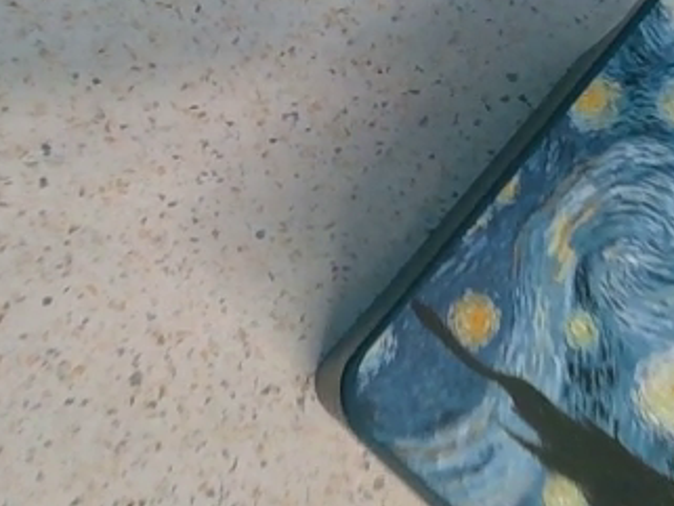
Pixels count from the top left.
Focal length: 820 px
**Question:** Tell me how far into the scene the spot at (672, 399) sits, measured from the camera. Tell me briefly.
**Answer:** 21.5 centimeters from the camera.

**Question:** Tell me how far into the scene the spot at (261, 82) sits, measured from the camera. Tell me briefly.
**Answer:** 28.8 centimeters from the camera.

**Question:** Tell me how far into the scene the spot at (479, 200) sits, measured from the camera. Tell me briefly.
**Answer:** 21.6 centimeters from the camera.

**Question:** Tell me how far into the scene the spot at (114, 267) sits, measured from the camera. Tell me briefly.
**Answer:** 27.2 centimeters from the camera.

**Question:** Tell me how far into the scene the spot at (651, 101) sits, measured from the camera. Tell me briefly.
**Answer:** 22.5 centimeters from the camera.

**Question:** Tell me how far into the scene the spot at (200, 399) sits, measured from the camera. Tell me briefly.
**Answer:** 27.1 centimeters from the camera.

**Question:** how far between the spot at (200, 399) and the spot at (479, 200)
Tell me briefly.
**Answer:** About 11.6 centimeters, straight-line.

**Question:** please estimate depth for the spot at (255, 238)
Answer in a sentence.
**Answer:** I'd estimate 28.1 centimeters.

